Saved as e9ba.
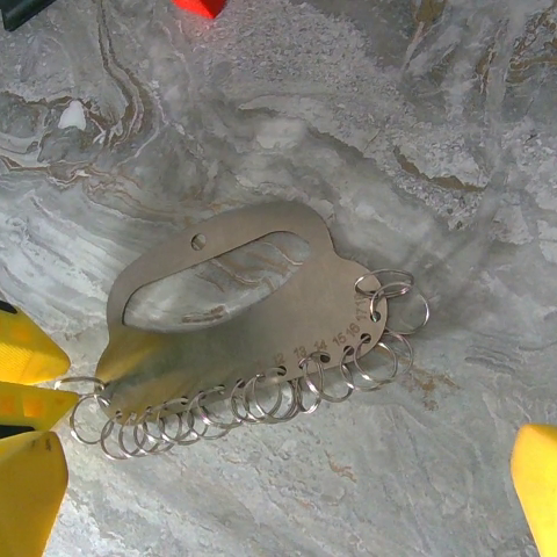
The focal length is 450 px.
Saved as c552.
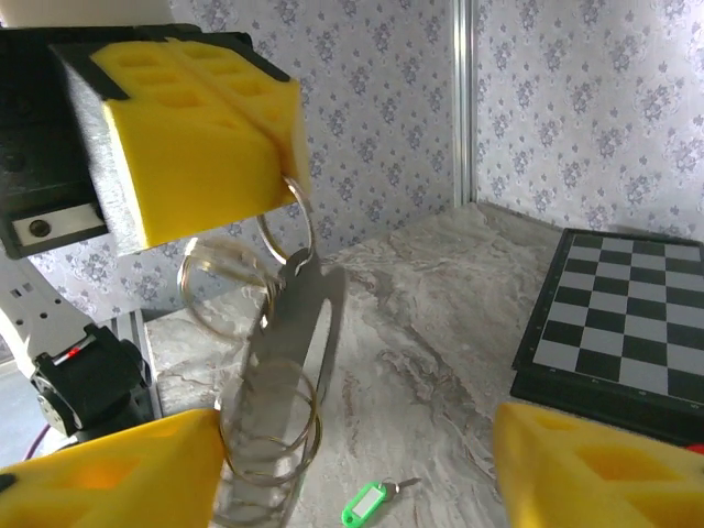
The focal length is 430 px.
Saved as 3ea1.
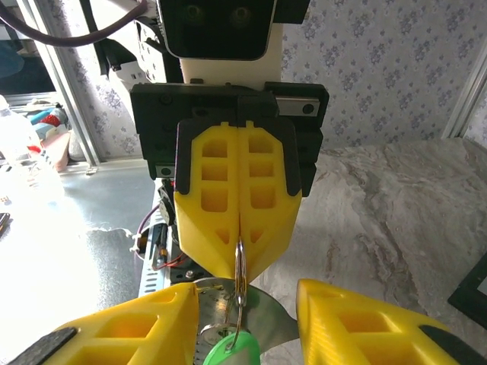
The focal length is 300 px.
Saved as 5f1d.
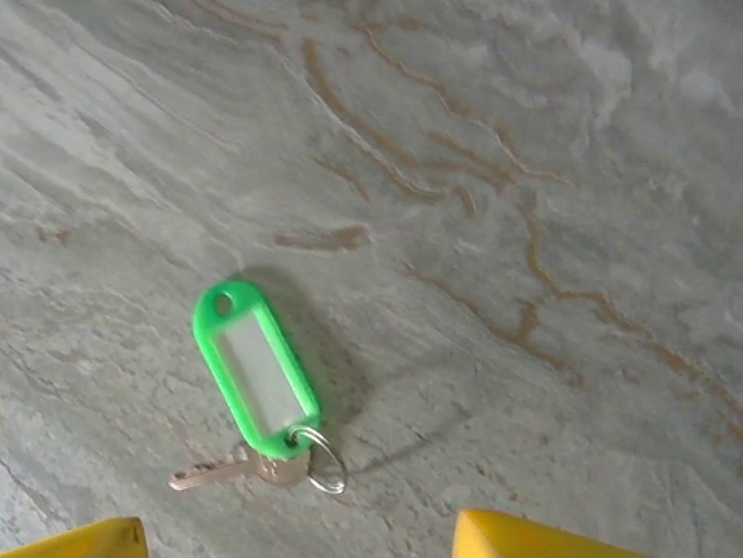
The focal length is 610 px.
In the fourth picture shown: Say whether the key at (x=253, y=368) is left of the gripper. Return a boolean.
true
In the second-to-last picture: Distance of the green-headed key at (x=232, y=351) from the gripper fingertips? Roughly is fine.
19 mm
